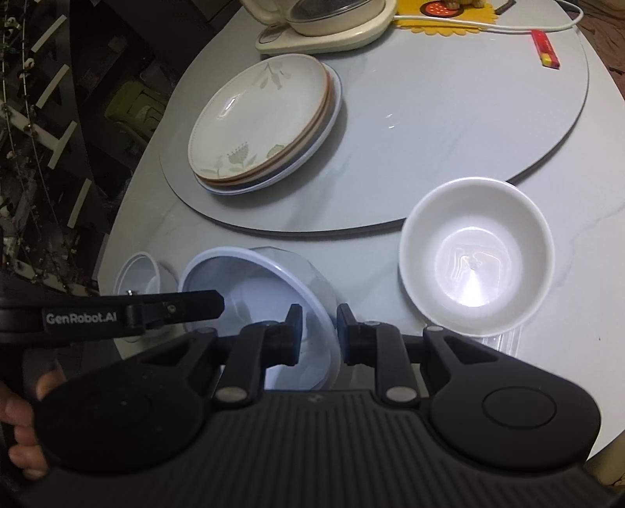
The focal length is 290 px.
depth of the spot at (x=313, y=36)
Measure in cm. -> It's about 33.0cm away.
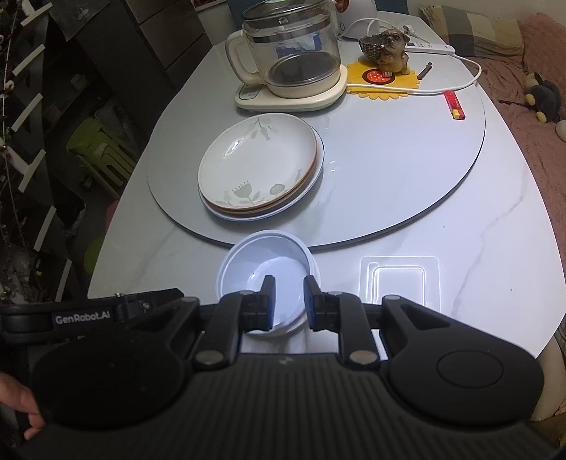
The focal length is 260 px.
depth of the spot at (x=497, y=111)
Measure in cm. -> It's about 38.5cm away.
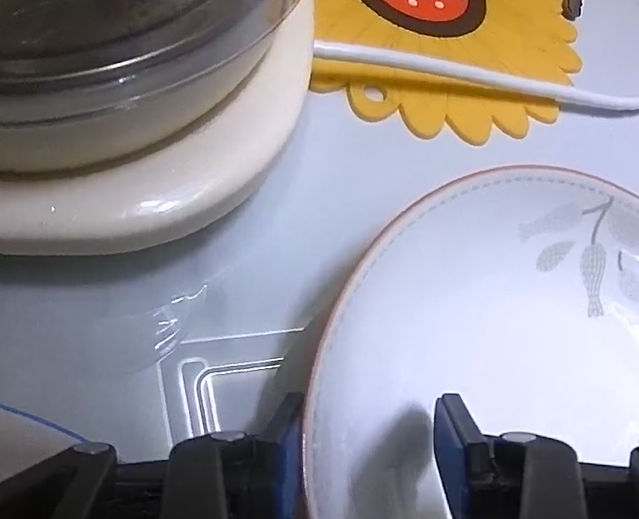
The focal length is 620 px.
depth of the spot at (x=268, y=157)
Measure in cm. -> It's about 17.5cm away.
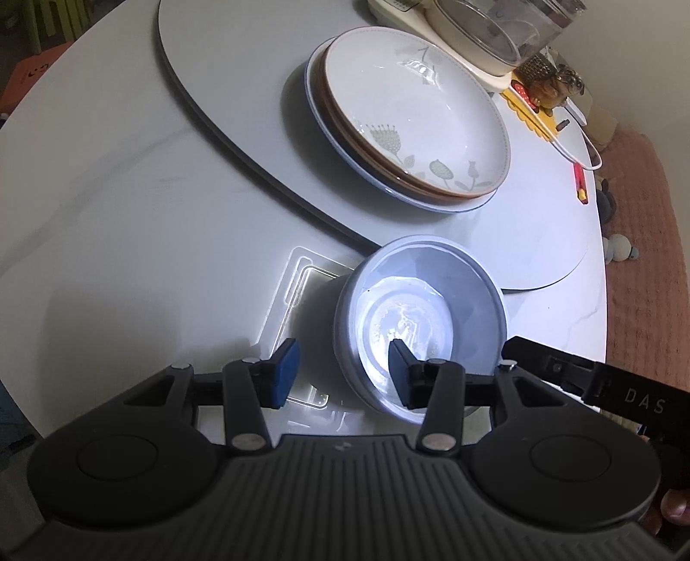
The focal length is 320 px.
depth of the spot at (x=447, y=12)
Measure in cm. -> It's about 28.1cm away.
